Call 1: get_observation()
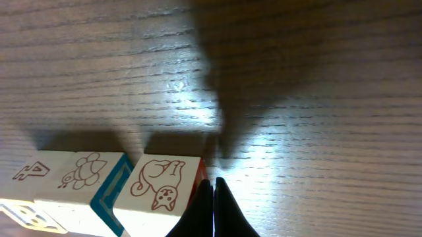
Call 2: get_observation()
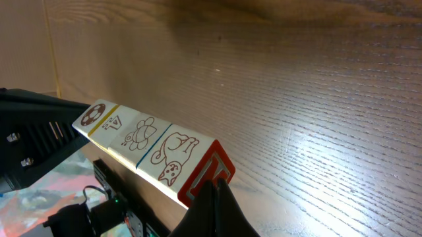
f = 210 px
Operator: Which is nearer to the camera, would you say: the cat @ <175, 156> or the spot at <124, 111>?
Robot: The nearer one is the cat @ <175, 156>.
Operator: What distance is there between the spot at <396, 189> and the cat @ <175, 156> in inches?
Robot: About 6.3 inches apart.
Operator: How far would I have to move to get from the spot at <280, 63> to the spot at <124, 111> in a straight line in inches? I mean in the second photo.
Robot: Estimated: 5.4 inches.
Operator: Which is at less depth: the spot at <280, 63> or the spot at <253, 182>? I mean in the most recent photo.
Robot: The spot at <280, 63> is nearer.
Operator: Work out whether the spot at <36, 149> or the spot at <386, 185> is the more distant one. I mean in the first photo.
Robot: That would be the spot at <36, 149>.
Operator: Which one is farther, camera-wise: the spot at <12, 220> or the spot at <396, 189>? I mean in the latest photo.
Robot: The spot at <12, 220>, by depth.
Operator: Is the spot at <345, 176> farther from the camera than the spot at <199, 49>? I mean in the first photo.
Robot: yep
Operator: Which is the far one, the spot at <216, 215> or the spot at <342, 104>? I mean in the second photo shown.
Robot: The spot at <342, 104>, by depth.
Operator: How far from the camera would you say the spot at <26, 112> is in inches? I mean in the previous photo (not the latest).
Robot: 4.0 inches or so.
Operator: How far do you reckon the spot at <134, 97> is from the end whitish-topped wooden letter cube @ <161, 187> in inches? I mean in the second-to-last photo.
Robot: I get 1.5 inches.
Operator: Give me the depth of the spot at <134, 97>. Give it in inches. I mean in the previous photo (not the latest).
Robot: It's roughly 3.3 inches from the lens.
